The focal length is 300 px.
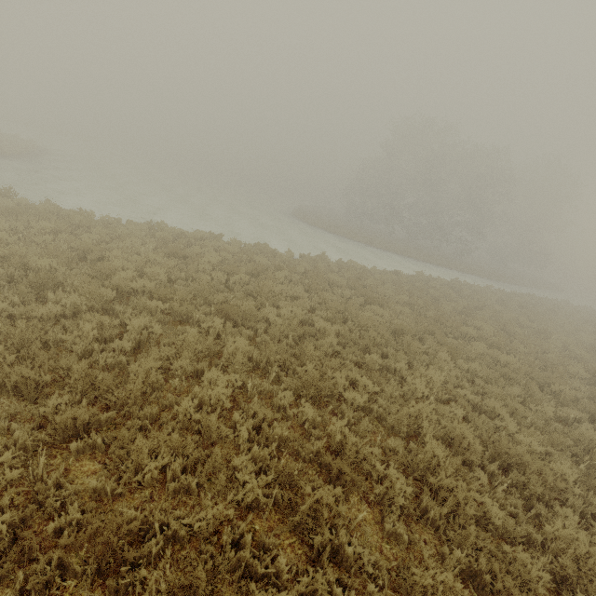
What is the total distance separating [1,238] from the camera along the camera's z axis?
8109 millimetres

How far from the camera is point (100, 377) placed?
4582mm

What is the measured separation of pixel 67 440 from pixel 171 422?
4.22 feet

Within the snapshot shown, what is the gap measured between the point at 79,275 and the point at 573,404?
14.4 metres

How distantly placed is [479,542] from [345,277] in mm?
11634

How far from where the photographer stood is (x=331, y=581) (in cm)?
318

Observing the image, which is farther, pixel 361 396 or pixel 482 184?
pixel 482 184

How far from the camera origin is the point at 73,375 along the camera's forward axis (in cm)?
458

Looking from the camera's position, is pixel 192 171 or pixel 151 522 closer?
pixel 151 522

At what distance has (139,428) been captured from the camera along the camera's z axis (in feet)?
14.7

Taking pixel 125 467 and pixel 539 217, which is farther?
pixel 539 217

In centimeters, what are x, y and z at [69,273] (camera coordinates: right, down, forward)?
(-596, -64, 777)

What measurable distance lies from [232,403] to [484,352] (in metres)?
9.53

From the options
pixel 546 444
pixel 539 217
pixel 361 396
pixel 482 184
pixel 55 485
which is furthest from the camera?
pixel 539 217

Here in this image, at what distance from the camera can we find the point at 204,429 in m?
4.54

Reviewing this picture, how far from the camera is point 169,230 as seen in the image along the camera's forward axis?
1352 cm

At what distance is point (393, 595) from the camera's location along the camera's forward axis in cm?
349

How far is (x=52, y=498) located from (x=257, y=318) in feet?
18.0

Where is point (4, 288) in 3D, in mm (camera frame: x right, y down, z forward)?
(-6667, -222, 6762)

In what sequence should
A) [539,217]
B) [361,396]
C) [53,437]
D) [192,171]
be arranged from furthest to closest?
[192,171], [539,217], [361,396], [53,437]

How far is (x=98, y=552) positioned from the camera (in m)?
2.86
